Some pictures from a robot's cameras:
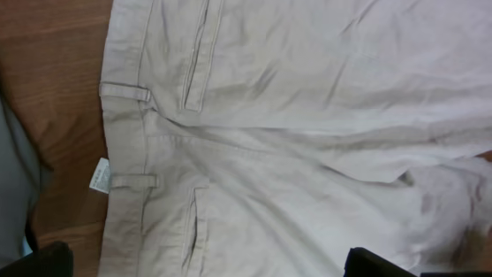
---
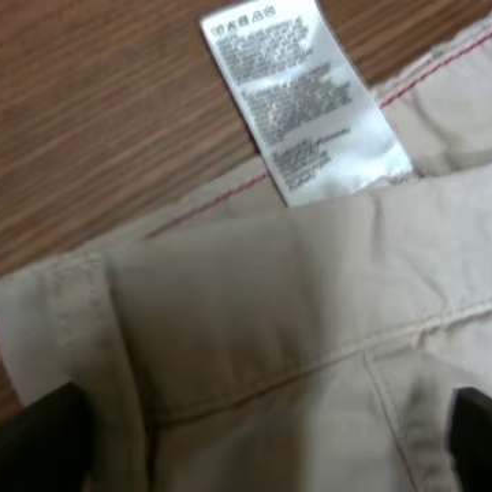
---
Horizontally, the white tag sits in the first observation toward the left.
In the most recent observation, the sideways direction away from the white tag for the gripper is left.
